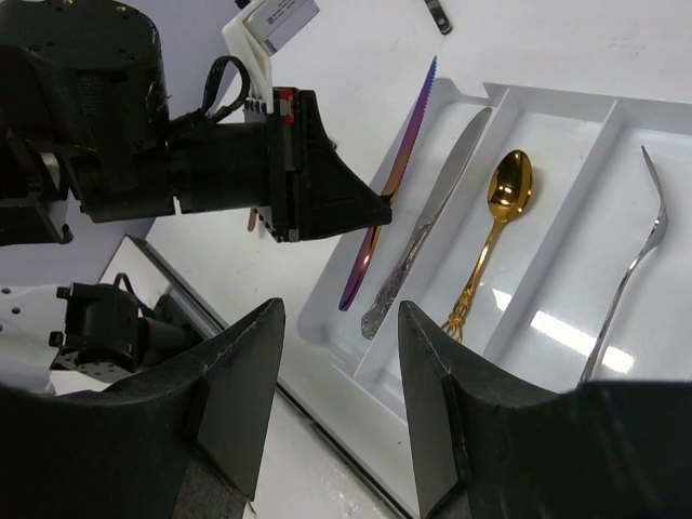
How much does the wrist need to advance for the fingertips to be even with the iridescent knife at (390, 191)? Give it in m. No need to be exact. ~0.18m
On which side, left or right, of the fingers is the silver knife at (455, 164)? right
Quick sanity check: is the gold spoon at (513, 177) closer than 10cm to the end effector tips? no
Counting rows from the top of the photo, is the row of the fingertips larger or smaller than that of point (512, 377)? smaller
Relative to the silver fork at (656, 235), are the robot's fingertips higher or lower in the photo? lower
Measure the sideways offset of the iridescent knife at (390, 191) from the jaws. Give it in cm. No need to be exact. 3cm right
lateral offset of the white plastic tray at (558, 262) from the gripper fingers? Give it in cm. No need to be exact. 15cm right
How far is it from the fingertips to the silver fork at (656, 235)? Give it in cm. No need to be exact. ~23cm
